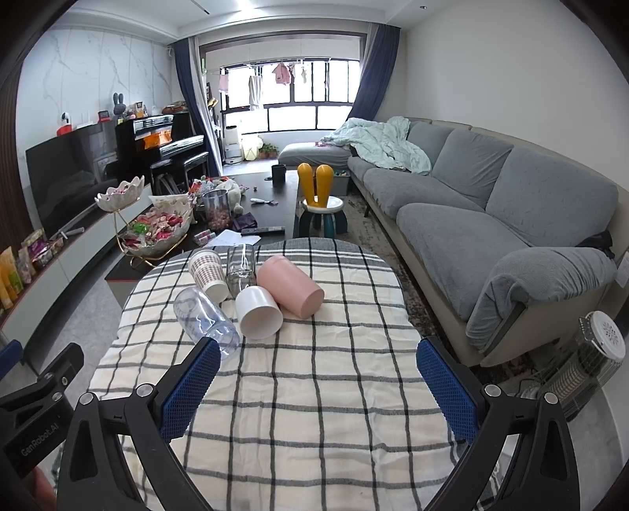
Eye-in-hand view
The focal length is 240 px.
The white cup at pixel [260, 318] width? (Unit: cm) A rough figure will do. 6 centimetres
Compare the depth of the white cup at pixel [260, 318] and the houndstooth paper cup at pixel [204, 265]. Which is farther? the houndstooth paper cup
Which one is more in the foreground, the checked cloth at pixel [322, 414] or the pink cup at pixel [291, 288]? the checked cloth
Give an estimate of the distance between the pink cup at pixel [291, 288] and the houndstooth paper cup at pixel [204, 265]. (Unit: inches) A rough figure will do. 7 inches
